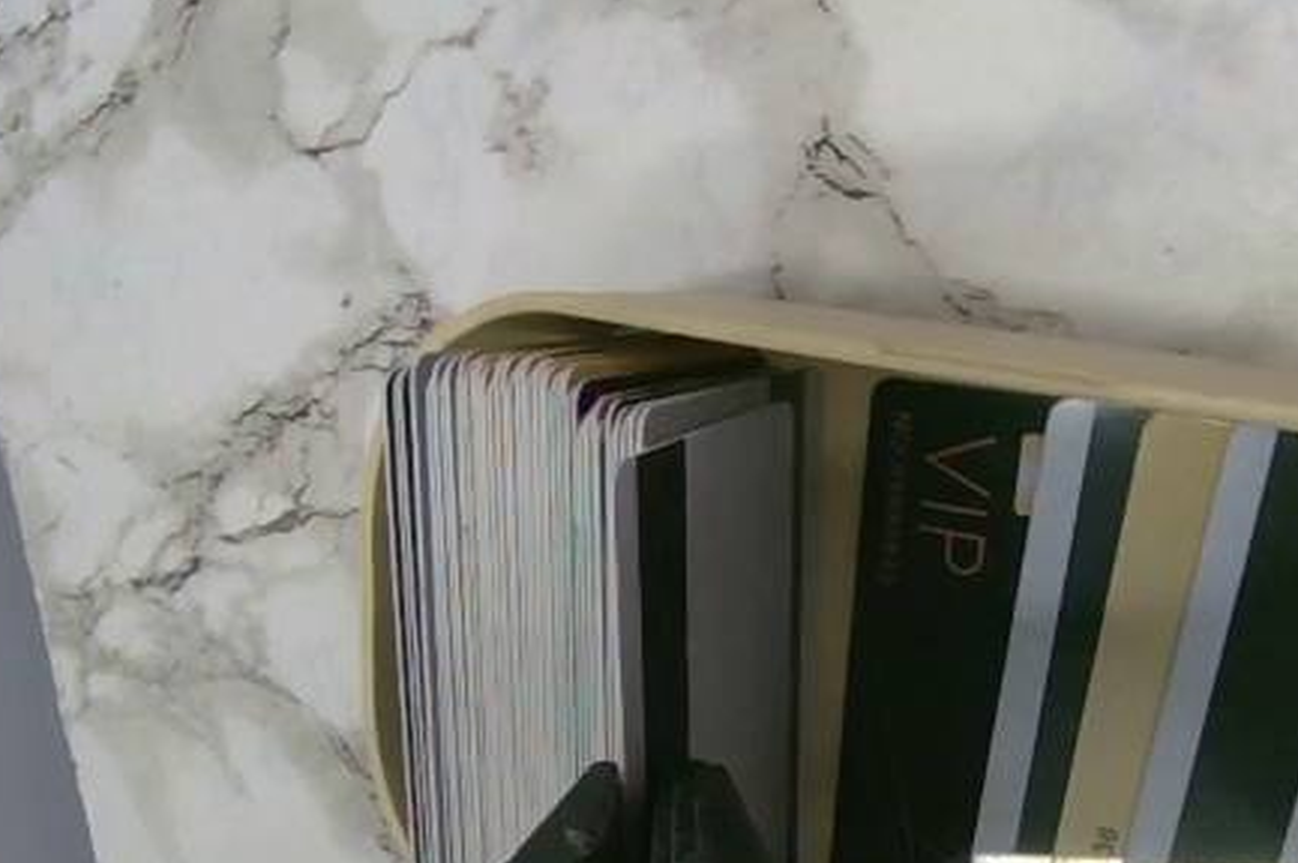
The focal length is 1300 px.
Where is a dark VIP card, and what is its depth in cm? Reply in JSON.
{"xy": [948, 459], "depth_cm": 17.2}
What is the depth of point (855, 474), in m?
0.180
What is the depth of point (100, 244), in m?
0.288
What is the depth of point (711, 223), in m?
0.197
